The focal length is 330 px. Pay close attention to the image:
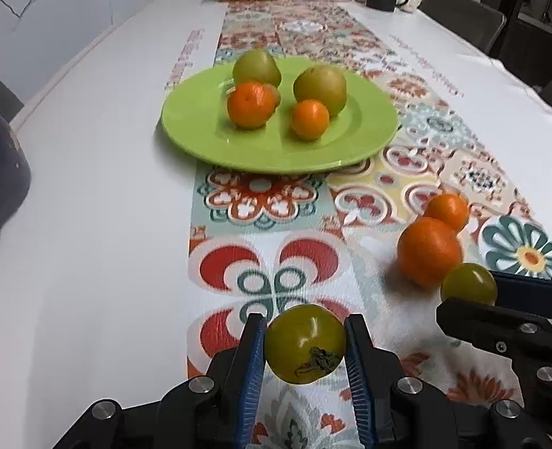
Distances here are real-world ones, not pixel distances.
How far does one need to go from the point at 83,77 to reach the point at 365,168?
437 millimetres

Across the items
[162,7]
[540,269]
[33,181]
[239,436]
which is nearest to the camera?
[239,436]

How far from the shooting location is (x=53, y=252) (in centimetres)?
19.8

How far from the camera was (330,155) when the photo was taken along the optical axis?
0.239m

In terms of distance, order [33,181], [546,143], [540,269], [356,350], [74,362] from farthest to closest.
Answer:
1. [546,143]
2. [33,181]
3. [540,269]
4. [74,362]
5. [356,350]

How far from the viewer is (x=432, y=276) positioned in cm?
16.5

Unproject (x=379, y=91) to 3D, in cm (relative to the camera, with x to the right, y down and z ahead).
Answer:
(10.5, -14.0, 31.2)

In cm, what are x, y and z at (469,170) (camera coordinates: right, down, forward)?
(17.8, -5.3, 26.7)

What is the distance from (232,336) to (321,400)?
5.6 centimetres

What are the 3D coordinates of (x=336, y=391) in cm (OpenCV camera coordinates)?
(2.9, 8.2, 14.6)

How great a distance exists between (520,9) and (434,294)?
2360 millimetres

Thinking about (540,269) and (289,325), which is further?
(540,269)

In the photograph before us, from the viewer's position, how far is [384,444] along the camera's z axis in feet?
0.199

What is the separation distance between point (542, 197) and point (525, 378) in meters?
0.270

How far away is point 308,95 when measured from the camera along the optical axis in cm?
27.1

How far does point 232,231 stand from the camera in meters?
0.212

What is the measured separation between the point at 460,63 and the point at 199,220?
0.565 meters

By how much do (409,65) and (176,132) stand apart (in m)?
0.382

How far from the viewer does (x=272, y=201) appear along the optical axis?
22.9 centimetres

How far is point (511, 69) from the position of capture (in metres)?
1.569

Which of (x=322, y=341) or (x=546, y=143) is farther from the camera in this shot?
(x=546, y=143)

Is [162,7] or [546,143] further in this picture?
[162,7]

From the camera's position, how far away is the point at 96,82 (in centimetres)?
38.7
